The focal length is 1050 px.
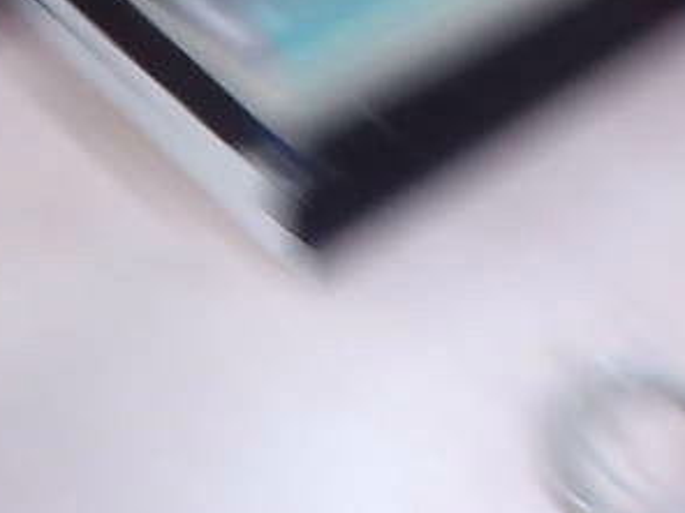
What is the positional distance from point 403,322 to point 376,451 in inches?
2.50

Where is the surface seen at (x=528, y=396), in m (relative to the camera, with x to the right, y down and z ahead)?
(0.076, 0.057, 0.420)

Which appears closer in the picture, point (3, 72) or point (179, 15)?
point (179, 15)

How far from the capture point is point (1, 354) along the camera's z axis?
43.2cm

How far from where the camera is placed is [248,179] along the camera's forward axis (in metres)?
0.439

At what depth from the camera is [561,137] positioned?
515 mm

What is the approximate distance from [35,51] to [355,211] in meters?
0.200

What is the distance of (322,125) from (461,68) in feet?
0.246

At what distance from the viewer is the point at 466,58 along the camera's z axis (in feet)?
1.573

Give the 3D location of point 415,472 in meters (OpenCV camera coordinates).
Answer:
(0.028, 0.083, 0.399)

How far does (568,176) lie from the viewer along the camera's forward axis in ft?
1.633

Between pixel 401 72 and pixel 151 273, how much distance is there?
14.0 centimetres

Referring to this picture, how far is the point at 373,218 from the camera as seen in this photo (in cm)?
46.7

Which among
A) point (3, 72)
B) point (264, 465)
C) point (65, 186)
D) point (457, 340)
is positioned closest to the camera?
point (264, 465)

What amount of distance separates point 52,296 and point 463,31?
215 millimetres

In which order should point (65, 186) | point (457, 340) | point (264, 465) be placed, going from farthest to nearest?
point (65, 186) → point (457, 340) → point (264, 465)

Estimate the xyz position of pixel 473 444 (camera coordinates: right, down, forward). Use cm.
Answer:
(5.1, 7.4, 40.6)

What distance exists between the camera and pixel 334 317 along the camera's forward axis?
0.445 metres

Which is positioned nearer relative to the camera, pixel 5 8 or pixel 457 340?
pixel 457 340

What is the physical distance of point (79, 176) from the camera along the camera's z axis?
494mm

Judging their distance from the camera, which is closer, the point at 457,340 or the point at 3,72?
the point at 457,340

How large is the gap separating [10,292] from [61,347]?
3.7cm

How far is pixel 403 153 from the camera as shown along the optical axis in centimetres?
46.3
